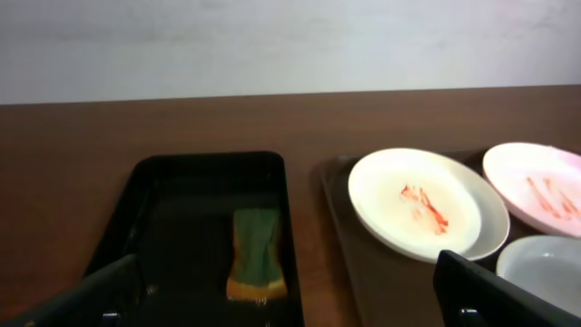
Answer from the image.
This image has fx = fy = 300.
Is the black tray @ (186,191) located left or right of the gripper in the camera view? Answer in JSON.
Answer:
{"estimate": "left"}
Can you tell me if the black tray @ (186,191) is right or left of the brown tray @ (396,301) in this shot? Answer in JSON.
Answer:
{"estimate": "left"}
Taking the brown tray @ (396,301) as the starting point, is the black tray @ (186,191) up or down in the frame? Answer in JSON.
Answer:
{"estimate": "up"}
